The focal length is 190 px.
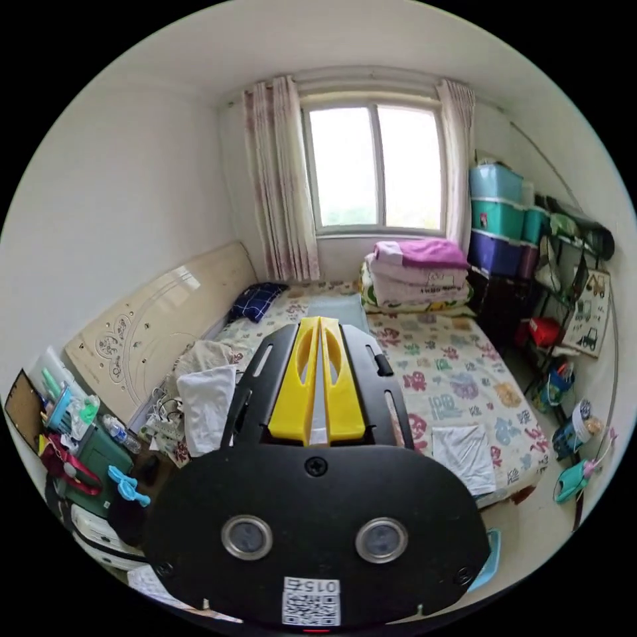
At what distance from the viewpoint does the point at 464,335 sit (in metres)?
1.22

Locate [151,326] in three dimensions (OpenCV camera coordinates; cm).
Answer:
(-115.0, 1.8, 97.6)

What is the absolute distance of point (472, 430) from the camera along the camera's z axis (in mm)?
651

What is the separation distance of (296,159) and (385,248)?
1.25 m

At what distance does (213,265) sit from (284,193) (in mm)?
1014

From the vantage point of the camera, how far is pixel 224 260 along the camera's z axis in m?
1.78

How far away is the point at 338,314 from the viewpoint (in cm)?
158.6

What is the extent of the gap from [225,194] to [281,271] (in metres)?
1.17

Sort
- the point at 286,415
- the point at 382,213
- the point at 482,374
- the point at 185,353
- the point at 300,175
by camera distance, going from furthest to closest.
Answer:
the point at 382,213 > the point at 300,175 > the point at 185,353 > the point at 482,374 > the point at 286,415

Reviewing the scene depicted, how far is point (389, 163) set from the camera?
60.95 inches

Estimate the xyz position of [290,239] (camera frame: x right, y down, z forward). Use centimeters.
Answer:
(-31.2, -90.8, 187.3)

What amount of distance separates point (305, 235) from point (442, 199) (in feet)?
5.49

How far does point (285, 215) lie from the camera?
1.74 metres

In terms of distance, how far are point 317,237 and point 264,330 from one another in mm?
1159

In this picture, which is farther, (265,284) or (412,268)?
(265,284)

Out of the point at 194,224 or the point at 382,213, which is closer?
the point at 194,224

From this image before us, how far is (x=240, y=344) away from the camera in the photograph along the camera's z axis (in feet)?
4.55

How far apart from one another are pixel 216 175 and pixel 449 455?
9.735 feet

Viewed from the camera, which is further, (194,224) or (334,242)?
(334,242)

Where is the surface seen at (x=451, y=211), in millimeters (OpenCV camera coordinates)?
(1446, -1231, 1522)

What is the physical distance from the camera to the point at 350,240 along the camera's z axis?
1896 mm

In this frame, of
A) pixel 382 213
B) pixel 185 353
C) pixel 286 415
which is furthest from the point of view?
pixel 382 213

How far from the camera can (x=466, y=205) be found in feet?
4.37
